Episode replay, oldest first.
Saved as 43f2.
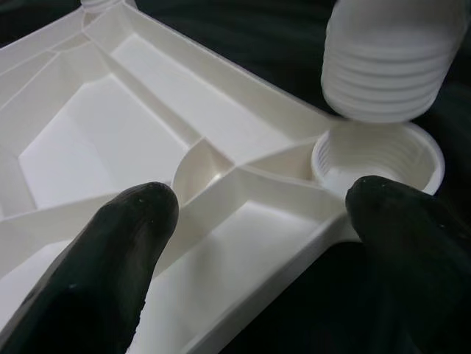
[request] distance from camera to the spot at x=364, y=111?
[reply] Maybe 124 mm.
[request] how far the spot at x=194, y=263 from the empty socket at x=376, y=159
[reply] That's roughly 107 mm.
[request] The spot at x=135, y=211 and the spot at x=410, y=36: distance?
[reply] Around 103 mm, point to point.
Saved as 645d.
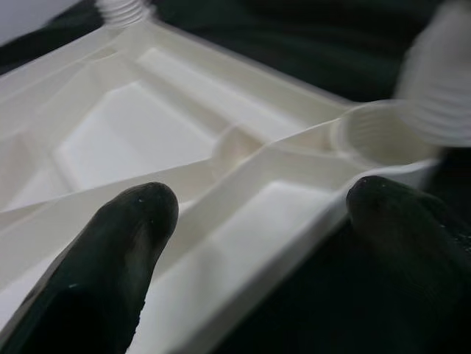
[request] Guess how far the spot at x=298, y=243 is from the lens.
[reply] Depth: 145 mm.
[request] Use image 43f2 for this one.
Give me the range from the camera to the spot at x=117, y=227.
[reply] It's 66 mm away.
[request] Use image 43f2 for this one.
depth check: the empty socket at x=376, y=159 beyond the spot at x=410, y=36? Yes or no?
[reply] yes
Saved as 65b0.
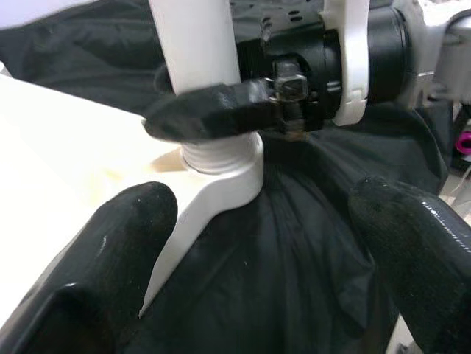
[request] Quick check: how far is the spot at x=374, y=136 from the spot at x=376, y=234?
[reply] I get 162 mm.
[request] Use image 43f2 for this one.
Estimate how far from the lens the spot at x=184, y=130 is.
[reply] Estimated at 195 mm.
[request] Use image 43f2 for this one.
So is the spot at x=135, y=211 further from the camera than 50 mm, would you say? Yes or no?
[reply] yes
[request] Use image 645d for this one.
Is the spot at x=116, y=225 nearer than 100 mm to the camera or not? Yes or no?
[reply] yes
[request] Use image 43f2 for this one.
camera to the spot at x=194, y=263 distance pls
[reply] Depth: 146 mm.
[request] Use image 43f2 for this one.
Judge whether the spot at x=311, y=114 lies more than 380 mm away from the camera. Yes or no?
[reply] no
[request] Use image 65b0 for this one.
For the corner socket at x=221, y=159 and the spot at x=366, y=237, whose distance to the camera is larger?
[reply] The corner socket at x=221, y=159 is the farther one.
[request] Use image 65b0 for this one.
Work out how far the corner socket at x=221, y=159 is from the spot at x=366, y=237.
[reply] It comes to 102 mm.
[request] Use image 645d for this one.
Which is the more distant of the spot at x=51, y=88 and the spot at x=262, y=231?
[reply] The spot at x=51, y=88 is more distant.
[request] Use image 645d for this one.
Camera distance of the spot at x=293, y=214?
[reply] 148 mm or so.
